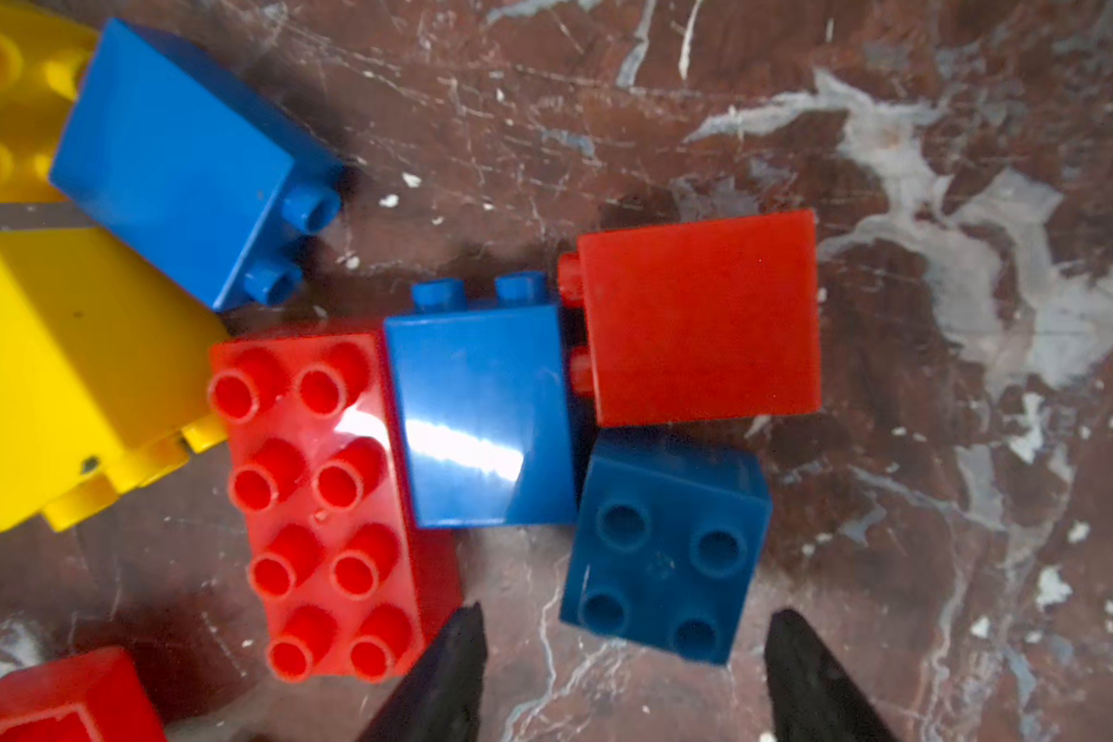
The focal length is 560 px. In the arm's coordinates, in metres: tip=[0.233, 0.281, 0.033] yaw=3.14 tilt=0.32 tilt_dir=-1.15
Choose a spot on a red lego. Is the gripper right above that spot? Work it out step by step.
Red lego: at (696, 297)
Going straight down, the gripper lands at: (616, 617)
Offset right in the image ≈ 0.013 m
Offset up in the image ≈ 0.053 m
Image right, in the arm's axes = (cos(yaw), sin(yaw)) = (cos(3.14), sin(3.14)) = (-1.000, 0.002)
Image up, in the arm's axes = (-sin(yaw), cos(yaw)) = (-0.002, -1.000)
Move = offset right × image right + offset up × image up = 0.013 × (-1.000, 0.002) + 0.053 × (-0.002, -1.000) = (-0.013, -0.053) m
Goal = tip + move = (0.233, 0.281) + (-0.013, -0.053) = (0.220, 0.228) m
Distance to move = √((-0.013)² + (-0.053)²) = 0.055 m
Lined up (within 0.02 m)? 0.055 ≥ 0.02, so no
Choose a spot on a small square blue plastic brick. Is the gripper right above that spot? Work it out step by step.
Small square blue plastic brick: at (673, 513)
Going straight down, the gripper lands at: (616, 617)
Offset right in the image ≈ 0.009 m
Offset up in the image ≈ 0.018 m
Image right, in the arm's axes = (cos(yaw), sin(yaw)) = (cos(3.14), sin(3.14)) = (-1.000, 0.002)
Image up, in the arm's axes = (-sin(yaw), cos(yaw)) = (-0.002, -1.000)
Move = offset right × image right + offset up × image up = 0.009 × (-1.000, 0.002) + 0.018 × (-0.002, -1.000) = (-0.009, -0.018) m
Goal = tip + move = (0.233, 0.281) + (-0.009, -0.018) = (0.224, 0.263) m
Distance to move = √((-0.009)² + (-0.018)²) = 0.02012 m
Lined up (within 0.02 m)? 0.02012 ≥ 0.02, so no
